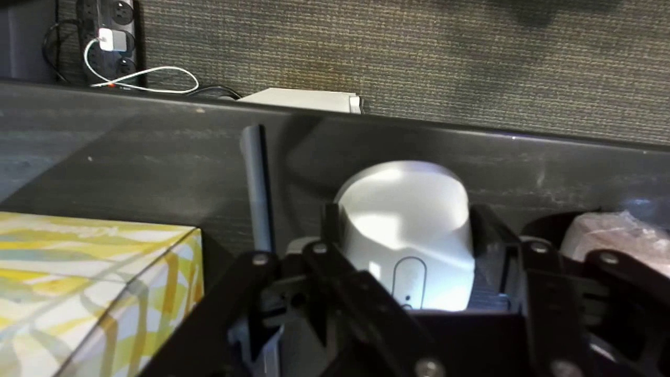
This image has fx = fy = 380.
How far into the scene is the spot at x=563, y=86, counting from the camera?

Its depth is about 85.2cm.

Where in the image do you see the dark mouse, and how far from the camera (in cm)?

I can't see the dark mouse here.

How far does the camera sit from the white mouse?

Looks like 15.0cm.

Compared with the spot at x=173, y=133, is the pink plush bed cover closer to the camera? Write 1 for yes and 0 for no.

I can't see the pink plush bed cover here.

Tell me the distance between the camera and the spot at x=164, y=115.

It's 17.9cm away.

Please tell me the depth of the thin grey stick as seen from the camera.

Somewhere near 18.3cm.

